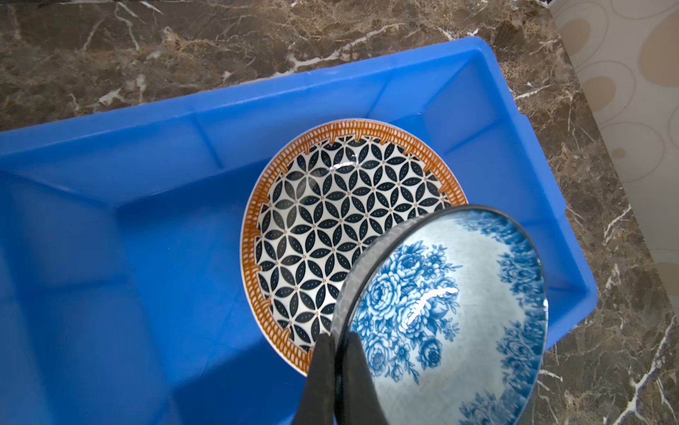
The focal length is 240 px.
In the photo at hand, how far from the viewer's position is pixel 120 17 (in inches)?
9.11

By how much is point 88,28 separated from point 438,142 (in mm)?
371

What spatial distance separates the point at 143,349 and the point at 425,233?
21.6cm

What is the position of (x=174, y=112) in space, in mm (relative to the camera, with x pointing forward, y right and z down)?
(138, -94, -54)

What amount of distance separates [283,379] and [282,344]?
2.74 inches

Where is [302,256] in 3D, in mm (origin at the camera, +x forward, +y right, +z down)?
(208, -30, 36)

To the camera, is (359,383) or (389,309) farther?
(389,309)

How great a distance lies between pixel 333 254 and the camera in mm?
216

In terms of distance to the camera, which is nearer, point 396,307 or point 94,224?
point 396,307

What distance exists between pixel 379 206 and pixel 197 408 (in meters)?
0.222

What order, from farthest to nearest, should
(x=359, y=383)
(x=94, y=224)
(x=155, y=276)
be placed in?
(x=155, y=276) → (x=94, y=224) → (x=359, y=383)

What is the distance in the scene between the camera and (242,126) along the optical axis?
172 mm

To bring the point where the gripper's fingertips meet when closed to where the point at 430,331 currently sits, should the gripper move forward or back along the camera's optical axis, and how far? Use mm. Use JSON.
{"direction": "forward", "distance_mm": 53}

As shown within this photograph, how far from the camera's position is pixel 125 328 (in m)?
0.167

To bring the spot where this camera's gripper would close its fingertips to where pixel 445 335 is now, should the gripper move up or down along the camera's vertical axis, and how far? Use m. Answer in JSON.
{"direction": "down", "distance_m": 0.020}

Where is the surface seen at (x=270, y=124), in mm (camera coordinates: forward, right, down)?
(184, -51, -64)

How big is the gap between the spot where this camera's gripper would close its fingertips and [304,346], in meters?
0.097

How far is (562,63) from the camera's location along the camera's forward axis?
40.0 cm

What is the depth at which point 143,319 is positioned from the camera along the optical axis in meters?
0.190

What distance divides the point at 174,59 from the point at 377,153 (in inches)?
8.73

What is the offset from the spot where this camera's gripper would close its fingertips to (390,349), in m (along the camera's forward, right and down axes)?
(0.045, 0.032, 0.024)

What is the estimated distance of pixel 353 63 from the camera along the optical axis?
175 millimetres

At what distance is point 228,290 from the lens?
212 mm

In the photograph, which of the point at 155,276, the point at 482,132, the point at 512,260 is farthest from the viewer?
the point at 482,132

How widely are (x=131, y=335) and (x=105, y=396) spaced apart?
0.043 meters

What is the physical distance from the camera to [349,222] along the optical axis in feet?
0.736

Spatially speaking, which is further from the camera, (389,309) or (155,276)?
(155,276)
